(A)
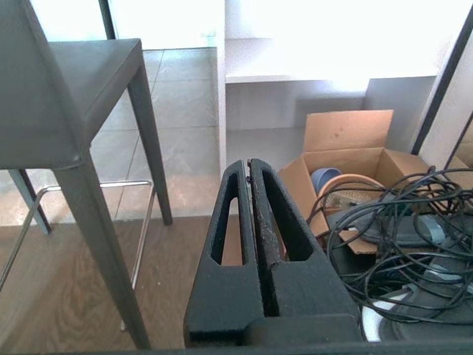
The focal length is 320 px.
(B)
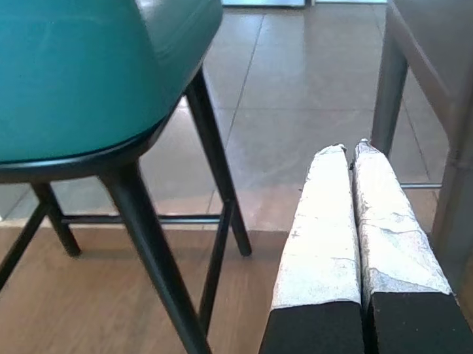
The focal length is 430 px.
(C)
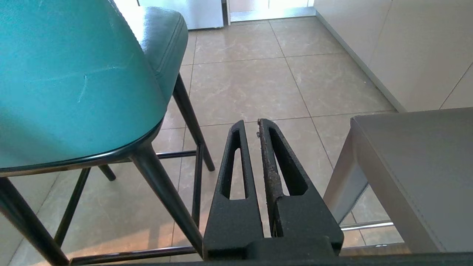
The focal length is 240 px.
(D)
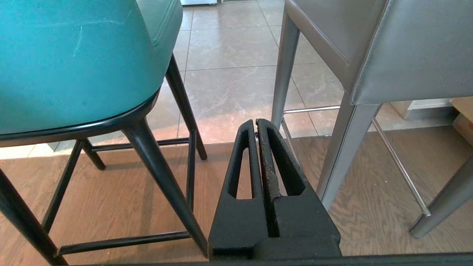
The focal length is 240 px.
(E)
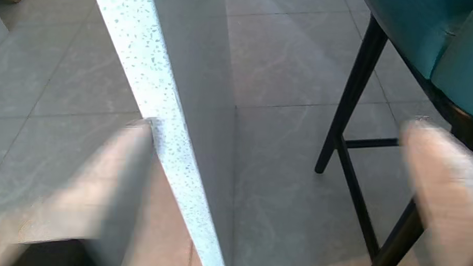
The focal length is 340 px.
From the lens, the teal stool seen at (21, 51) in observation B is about 309 mm away.
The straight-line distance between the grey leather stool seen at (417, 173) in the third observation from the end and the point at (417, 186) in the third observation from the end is 16 mm.
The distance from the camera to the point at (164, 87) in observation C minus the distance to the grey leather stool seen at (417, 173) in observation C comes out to 109 mm.
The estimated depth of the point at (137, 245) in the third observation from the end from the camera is 756 mm.
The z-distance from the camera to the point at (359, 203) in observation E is 652 mm.
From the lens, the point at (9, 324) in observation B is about 925 mm away.
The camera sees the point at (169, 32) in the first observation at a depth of 2343 mm.
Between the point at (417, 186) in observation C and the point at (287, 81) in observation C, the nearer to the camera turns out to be the point at (417, 186) in observation C.
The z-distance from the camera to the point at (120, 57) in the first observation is 540 mm.
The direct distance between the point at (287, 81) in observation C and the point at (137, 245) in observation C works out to 1078 mm.
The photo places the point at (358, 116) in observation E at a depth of 1069 mm.
